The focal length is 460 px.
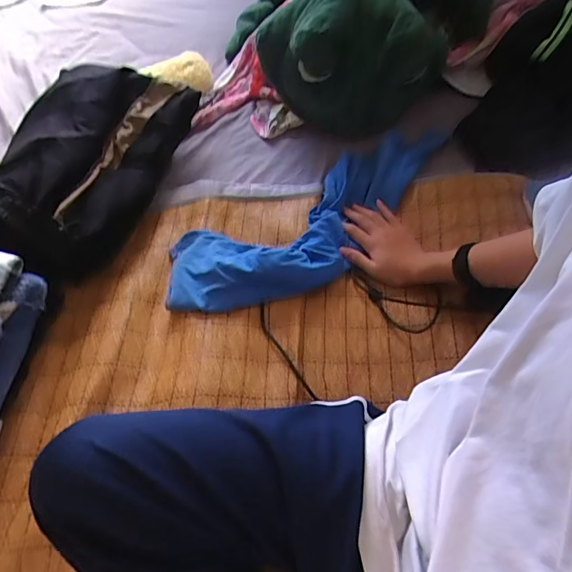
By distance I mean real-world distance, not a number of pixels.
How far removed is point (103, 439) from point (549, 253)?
17.43 inches

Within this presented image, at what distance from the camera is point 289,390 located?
2.048 ft

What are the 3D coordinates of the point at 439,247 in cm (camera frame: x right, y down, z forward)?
(24.6, -6.1, 73.9)

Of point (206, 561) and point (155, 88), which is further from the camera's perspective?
point (155, 88)

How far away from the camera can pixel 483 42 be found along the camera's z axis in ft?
3.01

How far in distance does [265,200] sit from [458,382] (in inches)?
18.91

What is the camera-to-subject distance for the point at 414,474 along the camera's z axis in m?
0.43

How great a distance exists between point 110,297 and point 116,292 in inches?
0.48

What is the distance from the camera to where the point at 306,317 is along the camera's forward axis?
68.4 centimetres

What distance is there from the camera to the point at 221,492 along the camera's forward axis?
1.449 ft

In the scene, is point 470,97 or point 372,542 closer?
point 372,542

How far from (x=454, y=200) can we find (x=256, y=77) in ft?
1.59

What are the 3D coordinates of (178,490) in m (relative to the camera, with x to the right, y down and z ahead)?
(-0.101, 0.193, 0.433)

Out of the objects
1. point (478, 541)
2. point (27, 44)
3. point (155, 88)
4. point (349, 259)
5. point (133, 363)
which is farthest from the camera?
point (27, 44)

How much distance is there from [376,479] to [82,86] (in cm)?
78.1

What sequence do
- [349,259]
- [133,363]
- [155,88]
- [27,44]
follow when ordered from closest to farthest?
[133,363] < [349,259] < [155,88] < [27,44]

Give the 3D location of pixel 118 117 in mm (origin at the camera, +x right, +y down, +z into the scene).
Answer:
(-292, -294, 803)

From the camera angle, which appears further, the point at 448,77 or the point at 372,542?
the point at 448,77

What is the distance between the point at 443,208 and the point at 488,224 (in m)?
0.07

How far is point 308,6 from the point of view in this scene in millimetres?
793

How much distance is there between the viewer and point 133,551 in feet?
1.36

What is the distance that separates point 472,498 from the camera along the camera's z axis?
0.36m

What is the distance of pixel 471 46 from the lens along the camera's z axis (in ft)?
3.03
